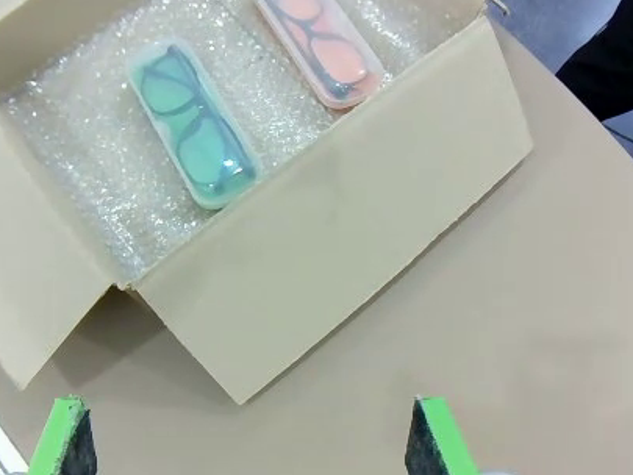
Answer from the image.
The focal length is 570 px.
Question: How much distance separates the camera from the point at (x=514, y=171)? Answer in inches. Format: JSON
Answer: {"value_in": 19.1}

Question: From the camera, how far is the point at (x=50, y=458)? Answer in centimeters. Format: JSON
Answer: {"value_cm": 9.8}

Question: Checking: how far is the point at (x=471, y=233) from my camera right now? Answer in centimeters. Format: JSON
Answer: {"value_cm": 46.4}

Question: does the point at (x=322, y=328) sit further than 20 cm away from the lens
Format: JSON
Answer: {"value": true}

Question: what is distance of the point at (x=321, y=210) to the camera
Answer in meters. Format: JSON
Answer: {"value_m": 0.381}

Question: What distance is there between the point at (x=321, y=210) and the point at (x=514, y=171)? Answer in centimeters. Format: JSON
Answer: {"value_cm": 21.0}

